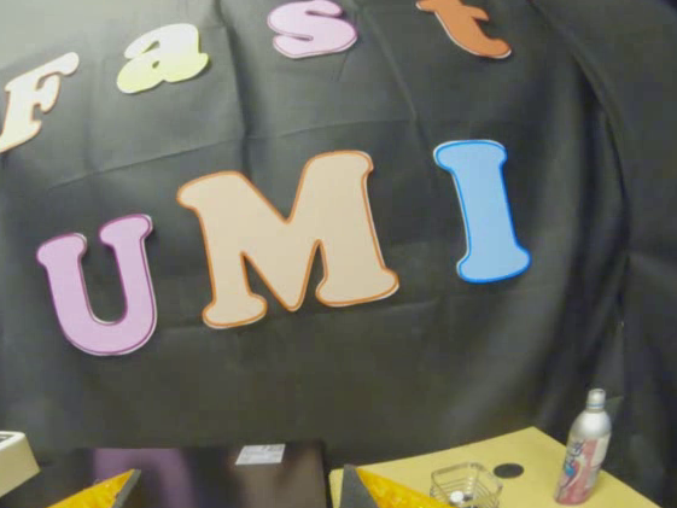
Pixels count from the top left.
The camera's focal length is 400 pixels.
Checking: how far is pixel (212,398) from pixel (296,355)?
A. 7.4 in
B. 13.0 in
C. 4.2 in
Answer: A
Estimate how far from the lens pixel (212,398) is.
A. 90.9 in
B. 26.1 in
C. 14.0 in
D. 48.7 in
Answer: B
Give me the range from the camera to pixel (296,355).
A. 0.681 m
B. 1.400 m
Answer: A
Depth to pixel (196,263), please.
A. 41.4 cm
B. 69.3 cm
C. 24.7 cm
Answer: B
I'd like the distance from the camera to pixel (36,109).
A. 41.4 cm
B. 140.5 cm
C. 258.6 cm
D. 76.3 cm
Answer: D
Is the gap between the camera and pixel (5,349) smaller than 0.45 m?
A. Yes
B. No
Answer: B
